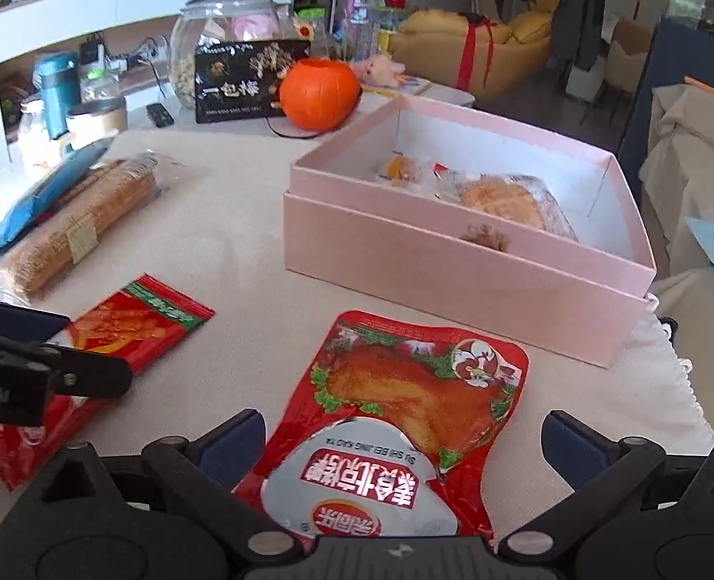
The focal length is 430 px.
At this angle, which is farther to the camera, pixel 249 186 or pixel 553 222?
pixel 249 186

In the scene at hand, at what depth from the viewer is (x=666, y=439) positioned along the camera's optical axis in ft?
0.554

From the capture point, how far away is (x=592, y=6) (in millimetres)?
1396

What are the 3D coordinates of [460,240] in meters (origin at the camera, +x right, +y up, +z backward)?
(0.049, 0.024, -0.206)

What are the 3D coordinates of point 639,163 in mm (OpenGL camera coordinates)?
(1235, 584, -1607)

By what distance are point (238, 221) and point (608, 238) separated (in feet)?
0.865

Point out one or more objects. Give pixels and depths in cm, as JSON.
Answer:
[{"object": "red roast-chicken pouch", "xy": [395, 402], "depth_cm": 16.8}, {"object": "open pink box", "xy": [454, 278], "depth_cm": 21.8}]

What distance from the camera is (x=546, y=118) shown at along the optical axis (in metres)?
2.629

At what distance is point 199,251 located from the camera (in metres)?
0.271

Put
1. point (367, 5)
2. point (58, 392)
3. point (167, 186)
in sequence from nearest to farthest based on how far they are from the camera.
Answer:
point (58, 392), point (167, 186), point (367, 5)

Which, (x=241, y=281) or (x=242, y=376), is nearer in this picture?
(x=242, y=376)

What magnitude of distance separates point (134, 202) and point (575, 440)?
0.323 meters

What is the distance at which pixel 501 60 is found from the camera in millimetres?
1650

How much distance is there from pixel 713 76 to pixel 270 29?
5.507 ft

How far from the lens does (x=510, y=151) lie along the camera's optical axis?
0.351 meters

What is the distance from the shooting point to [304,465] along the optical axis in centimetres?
15.2

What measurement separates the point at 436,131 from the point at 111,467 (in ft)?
1.178

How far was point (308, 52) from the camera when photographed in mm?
797
